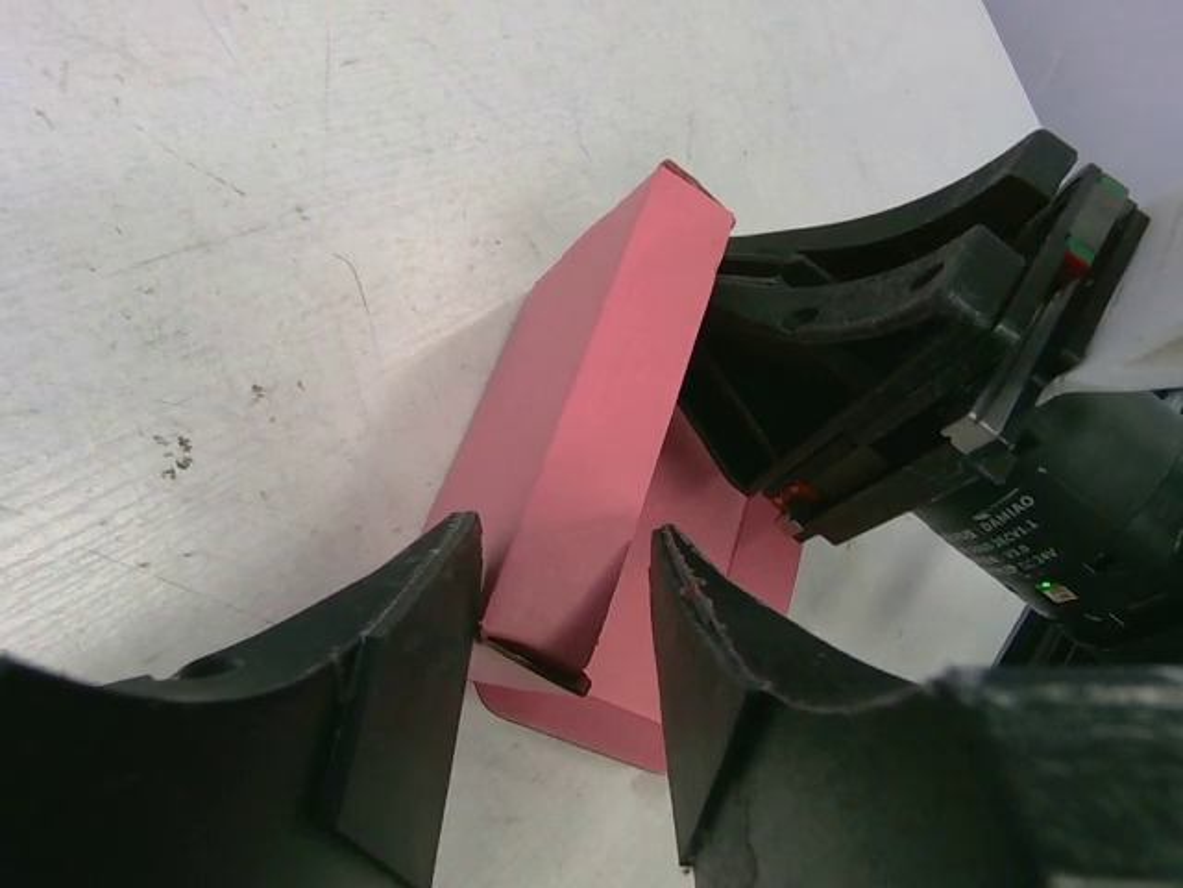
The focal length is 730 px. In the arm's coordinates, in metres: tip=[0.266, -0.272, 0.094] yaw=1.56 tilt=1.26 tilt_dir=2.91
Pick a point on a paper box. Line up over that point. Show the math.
Paper box: pixel (581, 457)
Where the gripper would land: (563, 536)
Error right in the picture ≈ 0.003 m
Error up in the picture ≈ 0.016 m
Picture right, in the arm's axes = (cos(yaw), sin(yaw)) = (cos(1.56), sin(1.56)) = (0.011, 1.000)
Picture up, in the arm's axes = (-sin(yaw), cos(yaw)) = (-1.000, 0.011)
Move = error right * picture right + error up * picture up = 0.003 * (0.011, 1.000) + 0.016 * (-1.000, 0.011) = (-0.016, 0.003) m
New position = tip + move = (0.266, -0.272) + (-0.016, 0.003) = (0.250, -0.269) m
Length of the move = sqrt((-0.016)^2 + 0.003^2) = 0.016 m
Lined up already (within 0.02 m)? 0.016 < 0.02, so yes
